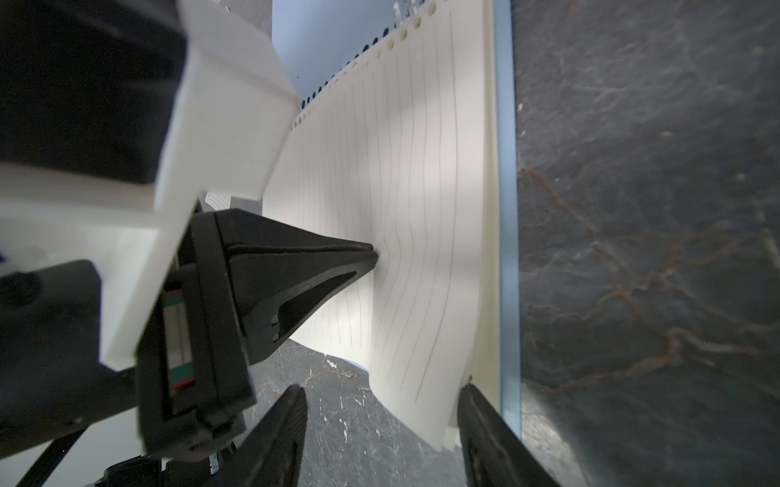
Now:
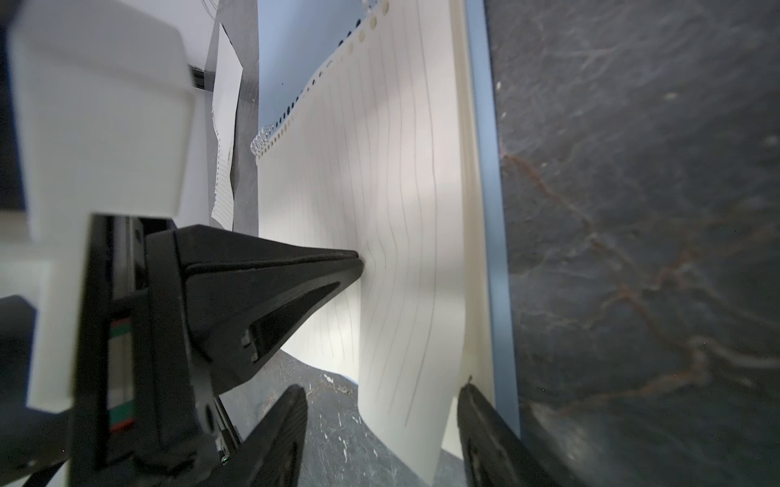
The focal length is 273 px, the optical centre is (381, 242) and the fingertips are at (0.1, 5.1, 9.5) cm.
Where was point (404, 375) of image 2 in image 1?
[415, 359]
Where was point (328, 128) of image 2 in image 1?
[348, 125]
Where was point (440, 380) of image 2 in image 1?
[450, 363]
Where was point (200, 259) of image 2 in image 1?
[240, 241]
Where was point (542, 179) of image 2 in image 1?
[554, 192]
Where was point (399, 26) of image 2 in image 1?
[431, 41]
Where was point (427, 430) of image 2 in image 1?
[436, 404]
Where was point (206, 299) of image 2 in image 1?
[249, 278]
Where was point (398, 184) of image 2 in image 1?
[420, 186]
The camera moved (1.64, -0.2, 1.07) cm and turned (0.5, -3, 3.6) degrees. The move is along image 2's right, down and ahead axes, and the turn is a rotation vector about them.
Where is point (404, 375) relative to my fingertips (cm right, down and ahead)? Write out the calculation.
Match in image 1: (415, 359)
Lens distortion: small
With the camera's turn undone = (415, 359) rotated by (-0.5, 3, -3.6) degrees = (437, 360)
Parallax in x = 437 − 404 = 33 px
Pixels from centre = 437 − 381 = 56 px
Depth = (focal length × move right − pixels from centre × move ahead) ÷ parallax = (273 × 1.64 − 56 × 1.07) ÷ 33 = (447.72 − 59.92) ÷ 33 = 387.8 ÷ 33 = 11.8 cm
Right of the camera ≈ 1.0 cm
Down from the camera ≈ 5.4 cm
Offset = (right, down, depth) − fingertips = (1.0, 5.4, 11.8) − (0.1, 5.1, 9.5) = (0.9, 0.3, 2.3) cm
Between the fingers? no
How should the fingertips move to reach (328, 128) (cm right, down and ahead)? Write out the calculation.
Match in image 1: (348, 125)
Lens distortion: small
With the camera's turn undone = (348, 125) rotated by (-0.5, 3, -3.6) degrees = (355, 130)
Parallax in x = 355 − 328 = 27 px
Pixels from centre = 355 − 381 = -26 px
Depth = (focal length × move right − pixels from centre × move ahead) ÷ parallax = (273 × 1.64 − (-26) × 1.07) ÷ 27 = (447.72 − (-27.82)) ÷ 27 = 475.54 ÷ 27 = 17.6 cm
Right of the camera ≈ -3.4 cm
Down from the camera ≈ -6.8 cm
Offset = (right, down, depth) − fingertips = (-3.4, -6.8, 17.6) − (0.1, 5.1, 9.5) = (-3.5, -11.9, 8.1) cm
Between the fingers? no
